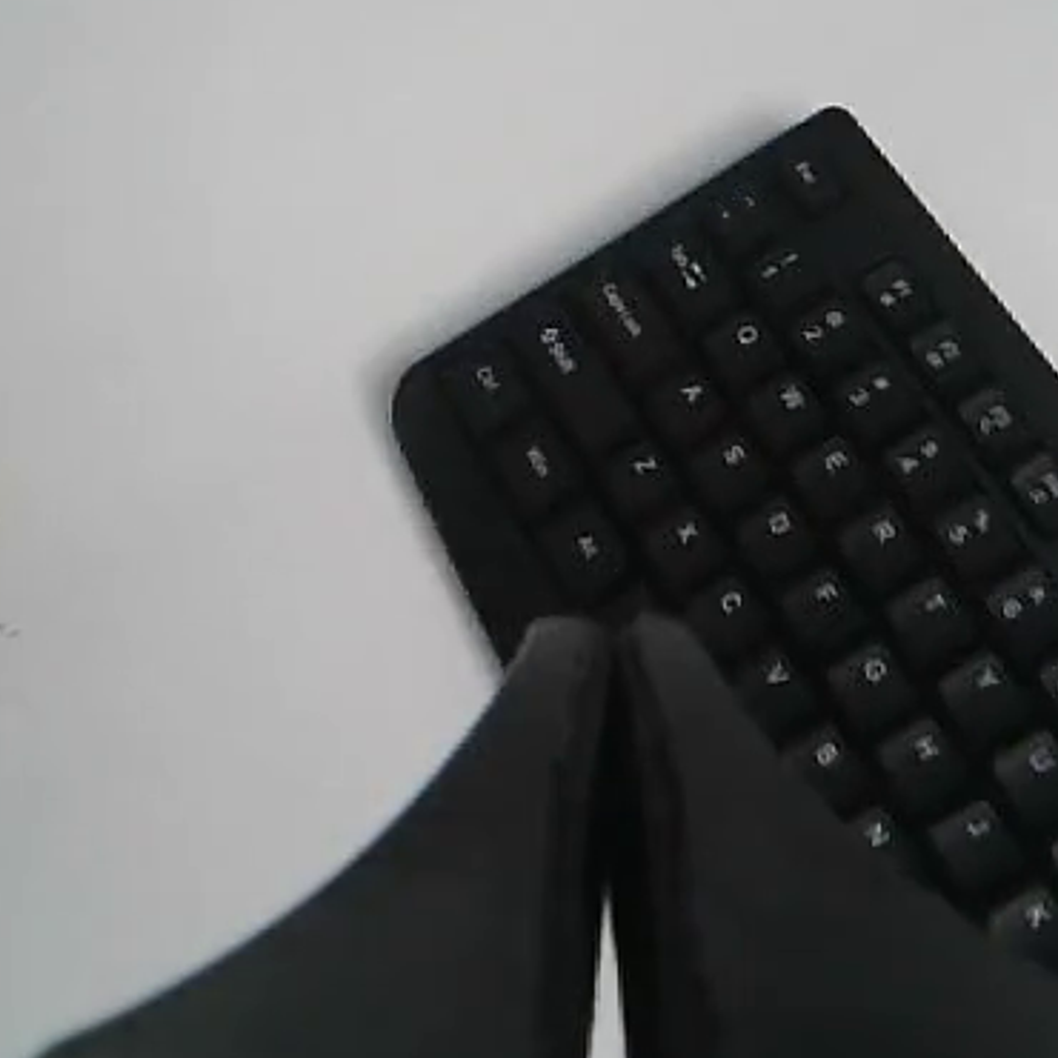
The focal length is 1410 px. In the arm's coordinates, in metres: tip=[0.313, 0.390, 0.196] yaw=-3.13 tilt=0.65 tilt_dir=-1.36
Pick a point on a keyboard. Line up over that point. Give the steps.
Keyboard: at (770, 427)
Going straight down, the gripper lands at: (710, 803)
Gap right in the image ≈ 0.015 m
Gap up in the image ≈ 0.083 m
Image right, in the arm's axes = (cos(yaw), sin(yaw)) = (cos(-3.13), sin(-3.13)) = (-1.000, -0.012)
Image up, in the arm's axes = (-sin(yaw), cos(yaw)) = (0.012, -1.000)
Move = gap right * image right + gap up * image up = 0.015 * (-1.000, -0.012) + 0.083 * (0.012, -1.000) = (-0.014, -0.083) m
New position = tip + move = (0.313, 0.390) + (-0.014, -0.083) = (0.299, 0.307) m
Length of the move = sqrt((-0.014)^2 + (-0.083)^2) = 0.084 m
Already lined up (within 0.02 m)? 0.084 >= 0.02, so no
